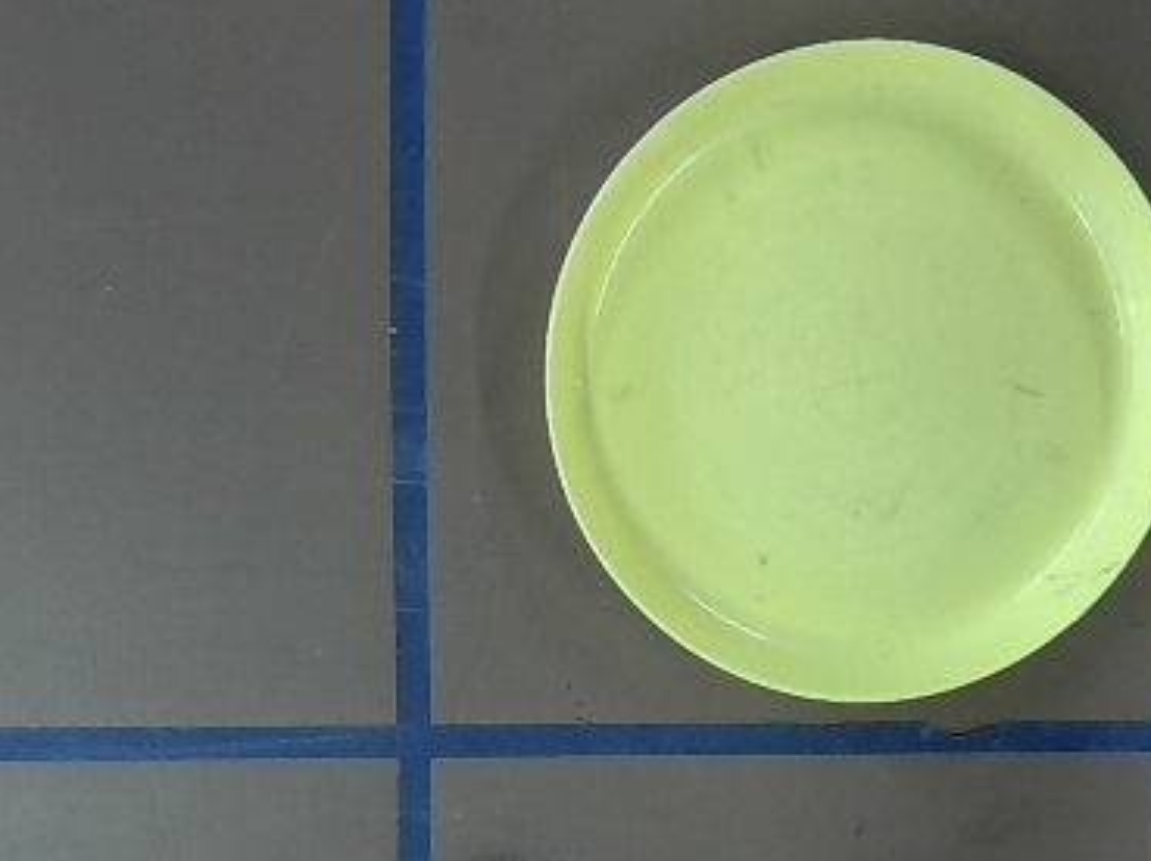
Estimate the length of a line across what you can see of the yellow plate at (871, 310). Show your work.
Real span ≈ 18.8 cm
Opposite edges: (867, 42), (867, 700)
Span in pixels = 700 − 42 = 658 px
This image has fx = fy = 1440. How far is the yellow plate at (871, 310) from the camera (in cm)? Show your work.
Distance from the camera = focal length × real span ÷ span in pixels = 1440 × 18.8 ÷ 658 = 41.1 cm
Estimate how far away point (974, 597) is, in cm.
43.5
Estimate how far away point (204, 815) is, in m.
0.43
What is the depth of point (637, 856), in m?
0.44
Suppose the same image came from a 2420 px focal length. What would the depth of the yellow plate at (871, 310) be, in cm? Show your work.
Distance from the camera = focal length × real span ÷ span in pixels = 2420 × 18.8 ÷ 658 = 69.1 cm
